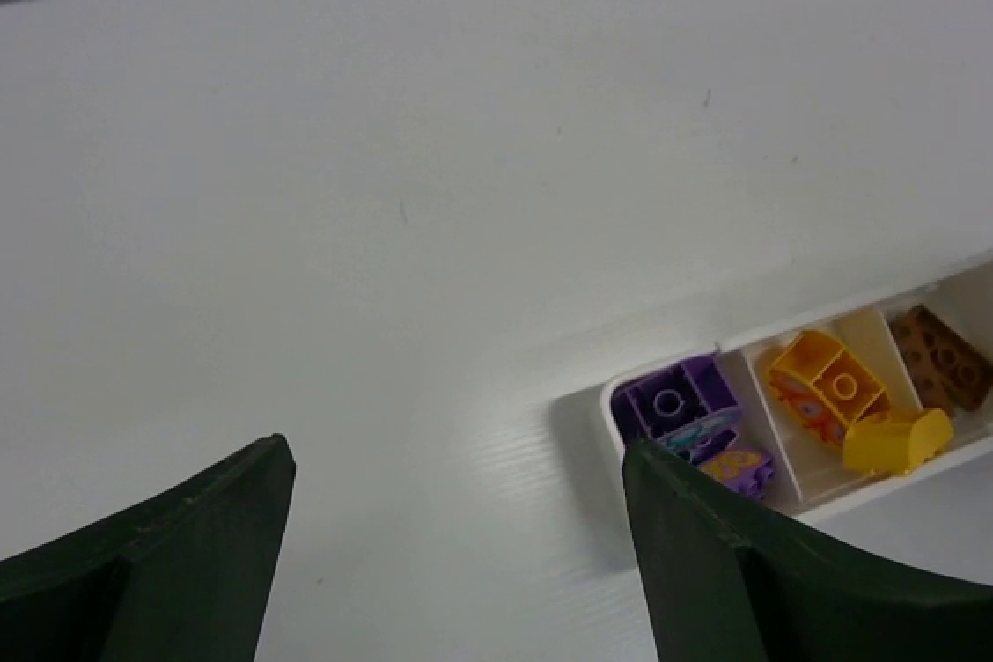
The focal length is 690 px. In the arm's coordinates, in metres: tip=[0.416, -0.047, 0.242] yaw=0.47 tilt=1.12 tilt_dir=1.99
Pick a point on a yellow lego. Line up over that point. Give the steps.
Yellow lego: at (895, 441)
Where the gripper would land: (428, 507)
Offset right in the picture ≈ 0.222 m
Offset up in the picture ≈ 0.028 m
Picture right, in the arm's axes = (cos(yaw), sin(yaw)) = (cos(0.47), sin(0.47)) = (0.892, 0.453)
Picture up, in the arm's axes = (-sin(yaw), cos(yaw)) = (-0.453, 0.892)
Move = offset right × picture right + offset up × picture up = 0.222 × (0.892, 0.453) + 0.028 × (-0.453, 0.892) = (0.185, 0.126) m
New position = tip + move = (0.416, -0.047) + (0.185, 0.126) = (0.601, 0.079) m
Distance to move = √(0.185² + 0.126²) = 0.224 m
Lined up before moving (within 0.02 m)? 0.224 ≥ 0.02, so no
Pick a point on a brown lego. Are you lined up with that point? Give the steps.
Brown lego: at (965, 374)
Where the gripper would land: (428, 507)
Offset right in the picture ≈ 0.306 m
Offset up in the picture ≈ 0.073 m
Picture right, in the arm's axes = (cos(yaw), sin(yaw)) = (cos(0.47), sin(0.47)) = (0.892, 0.453)
Picture up, in the arm's axes = (-sin(yaw), cos(yaw)) = (-0.453, 0.892)
Move = offset right × picture right + offset up × picture up = 0.306 × (0.892, 0.453) + 0.073 × (-0.453, 0.892) = (0.240, 0.204) m
New position = tip + move = (0.416, -0.047) + (0.240, 0.204) = (0.656, 0.157) m
Distance to move = √(0.240² + 0.204²) = 0.315 m
Lined up (within 0.02 m)? 0.315 ≥ 0.02, so no
